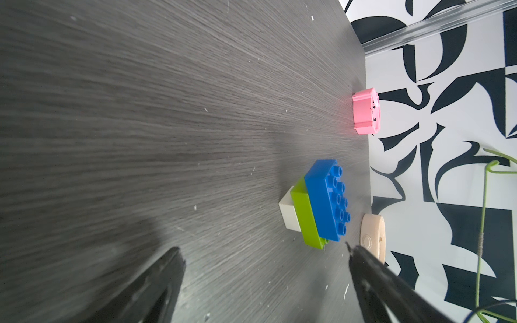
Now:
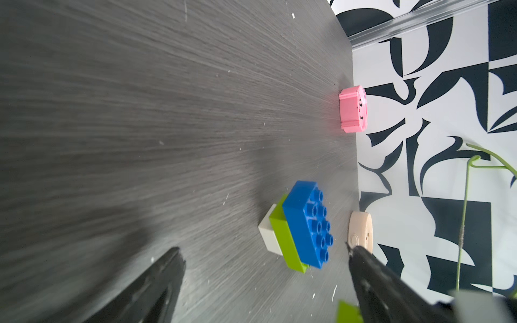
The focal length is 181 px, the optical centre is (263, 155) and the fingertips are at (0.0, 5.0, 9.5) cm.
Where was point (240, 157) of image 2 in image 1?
[265, 136]
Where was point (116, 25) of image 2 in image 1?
[179, 10]
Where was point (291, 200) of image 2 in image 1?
[313, 172]
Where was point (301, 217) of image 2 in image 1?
[323, 188]
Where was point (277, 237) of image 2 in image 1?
[297, 211]
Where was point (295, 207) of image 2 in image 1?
[317, 177]
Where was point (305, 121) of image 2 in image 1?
[321, 115]
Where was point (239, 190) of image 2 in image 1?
[263, 166]
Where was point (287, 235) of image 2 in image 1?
[308, 208]
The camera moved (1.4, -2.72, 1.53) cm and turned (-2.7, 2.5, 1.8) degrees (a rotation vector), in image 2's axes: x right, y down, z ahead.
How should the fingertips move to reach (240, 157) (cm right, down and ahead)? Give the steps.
Match in image 1: (265, 136)
Lens distortion: small
With the camera's turn undone = (265, 136) rotated by (2.7, -2.5, -1.8) degrees = (256, 127)
Parallax in y = 127 − 157 = -30 px
Pixels from centre = 127 − 155 = -28 px
Depth = (focal length × move down − pixels from centre × move ahead) ÷ parallax = (181 × (-2.72) − (-28) × 1.53) ÷ (-30) = (-492.32 − (-42.84)) ÷ (-30) = -449.48 ÷ (-30) = 15.0 cm
Right of the camera = (x − centre x) × depth ÷ focal length = (240 − 263) × 15.0 ÷ 181 = -1.9 cm
Down from the camera = (y − centre y) × depth ÷ focal length = (157 − 155) × 15.0 ÷ 181 = 0.2 cm
From the fingertips = (right, down, depth) − fingertips = (-1.9, 0.2, 15.0) − (0.0, 5.0, 9.5) = (-1.9, -4.8, 5.5) cm
Would the fingertips close on that exact spot? no
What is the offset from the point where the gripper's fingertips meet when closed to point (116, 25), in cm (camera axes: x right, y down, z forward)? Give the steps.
Match in image 1: (179, 10)
Lens distortion: small
With the camera's turn undone = (179, 10) rotated by (2.7, -2.5, -1.8) degrees = (161, -5)
Parallax in x = 161 − 116 = 45 px
Pixels from centre = 161 − 263 = -102 px
Depth = (focal length × move right − pixels from centre × move ahead) ÷ parallax = (181 × 1.4 − (-102) × 1.53) ÷ 45 = (253.4 − (-156.06)) ÷ 45 = 409.46 ÷ 45 = 9.1 cm
Right of the camera ≈ -7.4 cm
Down from the camera ≈ -6.1 cm
From the fingertips = (right, down, depth) − fingertips = (-7.4, -6.1, 9.1) − (0.0, 5.0, 9.5) = (-7.4, -11.1, -0.4) cm
Would the fingertips close on that exact spot? no
